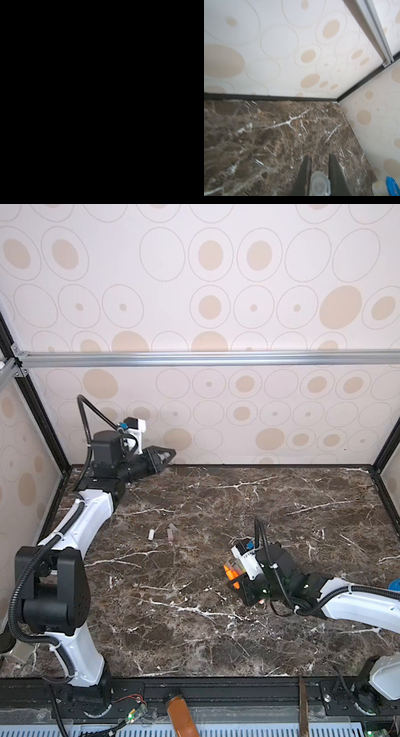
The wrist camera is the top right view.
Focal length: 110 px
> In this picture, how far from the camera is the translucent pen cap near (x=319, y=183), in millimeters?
63 millimeters
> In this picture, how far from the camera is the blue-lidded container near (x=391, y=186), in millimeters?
467 millimeters
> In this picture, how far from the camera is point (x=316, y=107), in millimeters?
624 millimeters
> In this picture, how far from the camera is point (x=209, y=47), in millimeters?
277 millimeters
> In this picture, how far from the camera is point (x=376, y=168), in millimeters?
678 millimeters
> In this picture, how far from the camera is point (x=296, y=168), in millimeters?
379 millimeters
